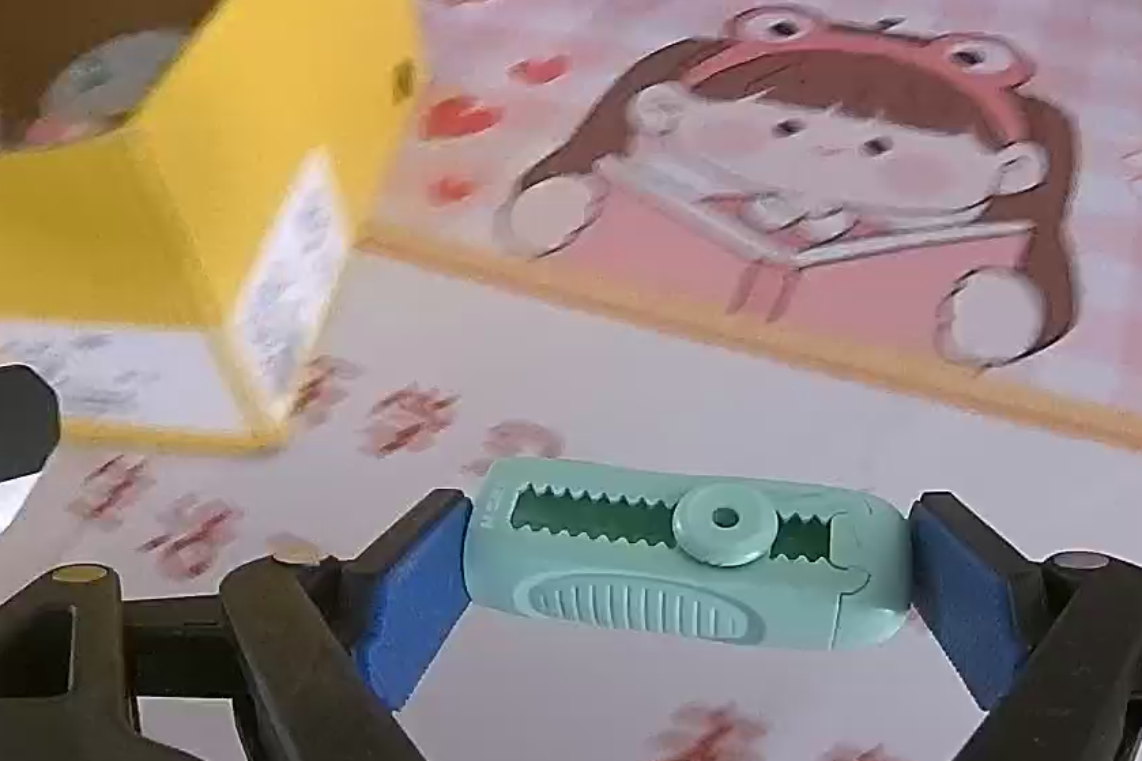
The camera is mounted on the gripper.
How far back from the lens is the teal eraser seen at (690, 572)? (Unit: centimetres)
13 cm

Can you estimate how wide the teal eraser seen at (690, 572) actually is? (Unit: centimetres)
2 cm

